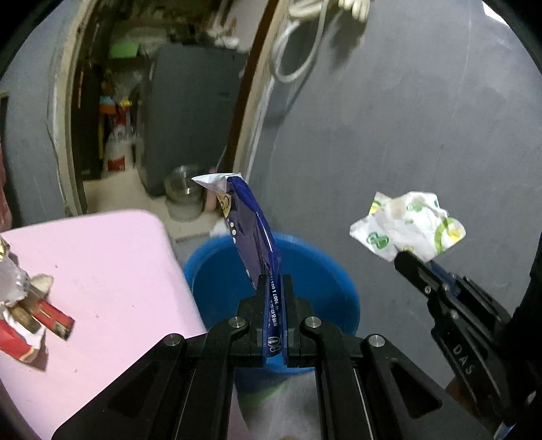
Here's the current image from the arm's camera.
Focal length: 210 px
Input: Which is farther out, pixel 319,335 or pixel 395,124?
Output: Pixel 395,124
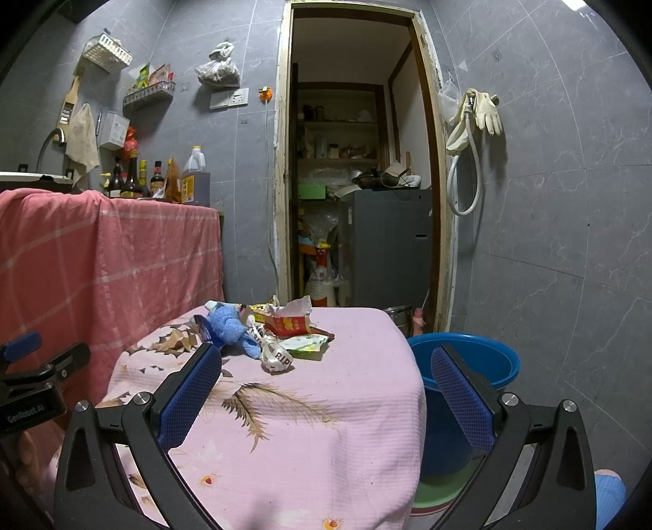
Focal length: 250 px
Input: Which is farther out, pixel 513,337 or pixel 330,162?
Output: Pixel 330,162
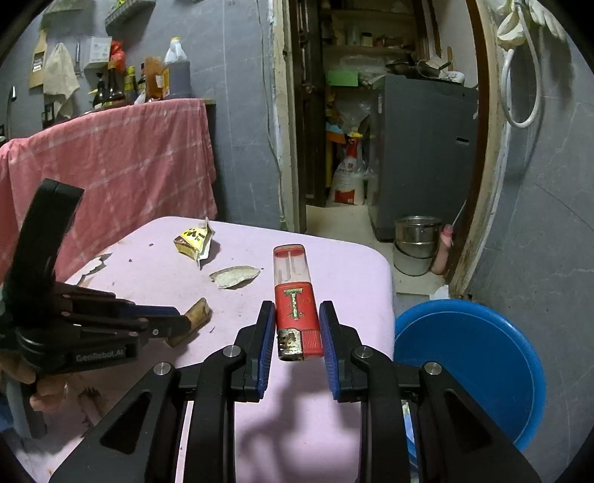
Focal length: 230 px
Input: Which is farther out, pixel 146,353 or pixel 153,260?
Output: Pixel 153,260
